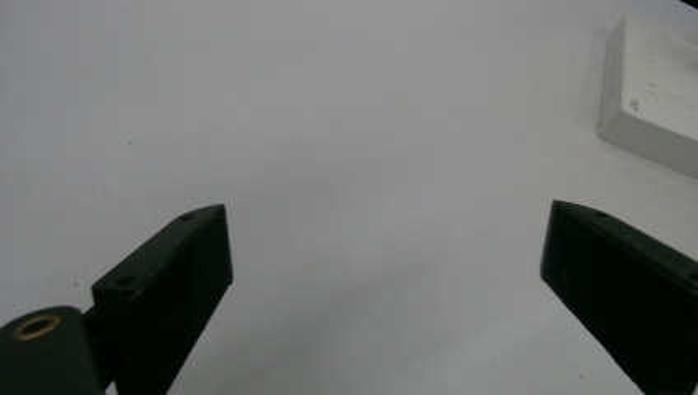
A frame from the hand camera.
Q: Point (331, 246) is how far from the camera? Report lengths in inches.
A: 6in
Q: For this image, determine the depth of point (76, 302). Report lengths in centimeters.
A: 13cm
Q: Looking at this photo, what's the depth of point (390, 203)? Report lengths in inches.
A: 7in
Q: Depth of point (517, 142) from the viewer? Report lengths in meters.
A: 0.23m
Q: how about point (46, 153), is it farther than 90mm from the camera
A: yes
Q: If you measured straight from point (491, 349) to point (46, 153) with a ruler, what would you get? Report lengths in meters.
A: 0.22m
